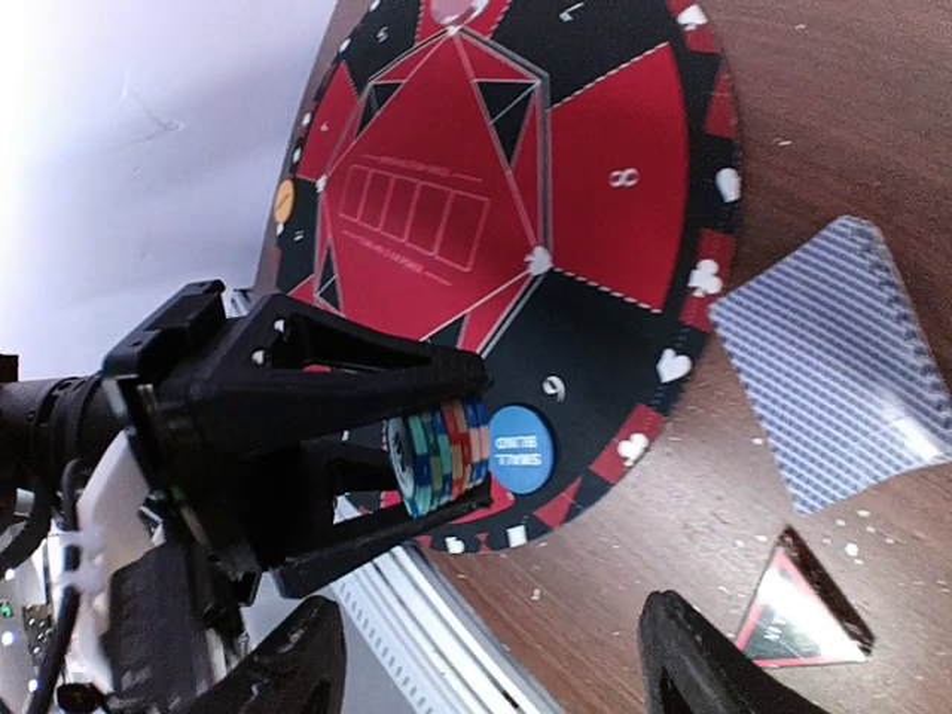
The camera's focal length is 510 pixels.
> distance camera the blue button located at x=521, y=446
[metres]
I'd estimate 0.269 m.
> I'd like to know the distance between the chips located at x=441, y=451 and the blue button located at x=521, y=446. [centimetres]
The distance is about 13.5 cm.
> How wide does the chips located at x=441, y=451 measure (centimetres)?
Somewhere near 2.9 cm.
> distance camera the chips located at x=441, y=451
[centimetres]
13.9 cm from the camera.
